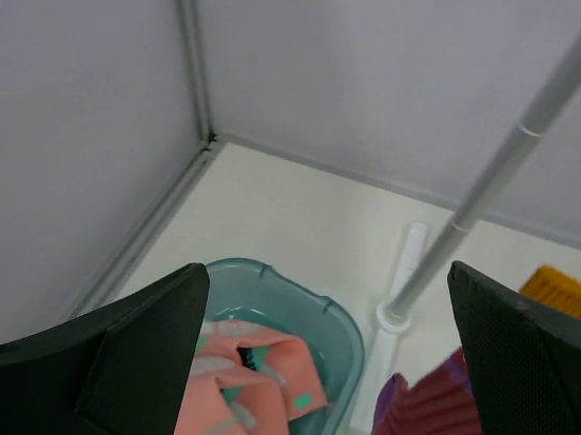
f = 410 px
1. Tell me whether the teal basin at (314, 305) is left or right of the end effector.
Left.
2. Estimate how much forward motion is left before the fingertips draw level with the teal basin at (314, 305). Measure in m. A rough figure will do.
Approx. 0.18 m.
